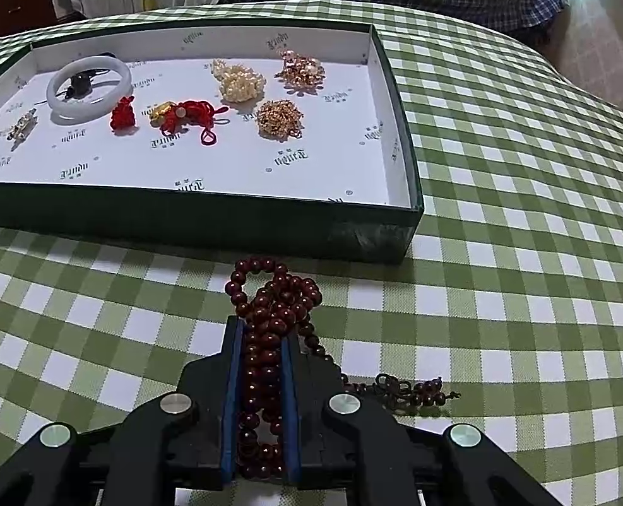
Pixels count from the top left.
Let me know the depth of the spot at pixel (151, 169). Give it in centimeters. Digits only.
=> 19.9
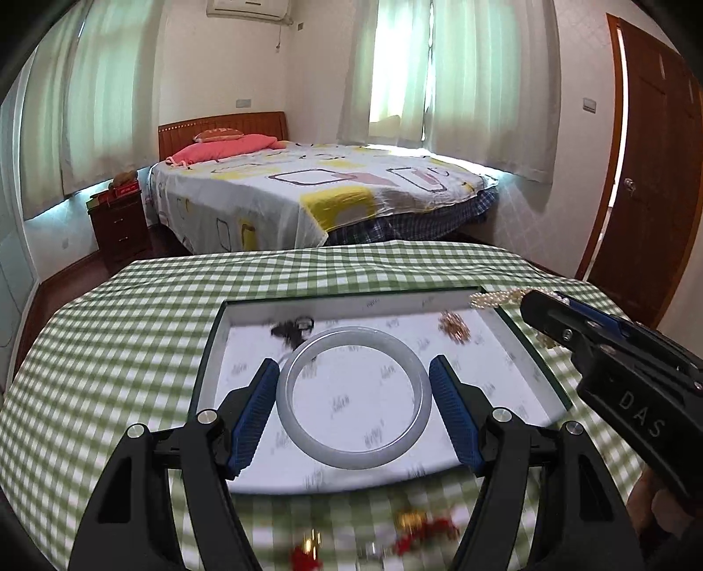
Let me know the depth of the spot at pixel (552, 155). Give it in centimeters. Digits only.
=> 110.6
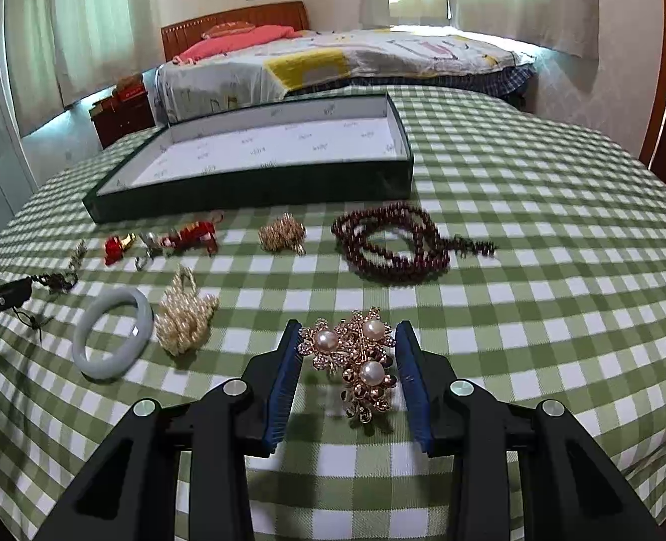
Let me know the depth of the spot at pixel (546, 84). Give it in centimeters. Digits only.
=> 111.4
